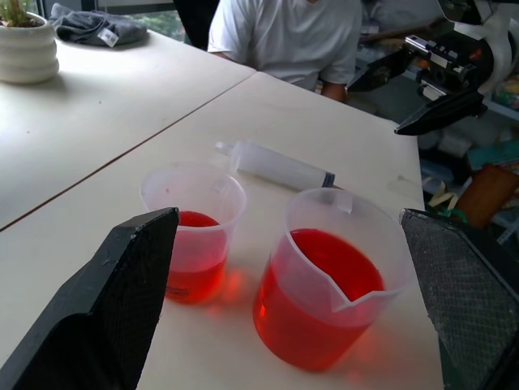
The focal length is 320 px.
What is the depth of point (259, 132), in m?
0.511
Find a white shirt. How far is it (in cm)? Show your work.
Location: (284, 36)
Opposite edges: (208, 45), (356, 45)
Apparent size = 356 − 208 = 148 px
Real size ≈ 48.1 cm
Distance from the camera = focal length × real size / apparent size = 320 × 48.1 / 148 = 104.0 cm
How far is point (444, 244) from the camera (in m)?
0.076
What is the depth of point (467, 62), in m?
0.279
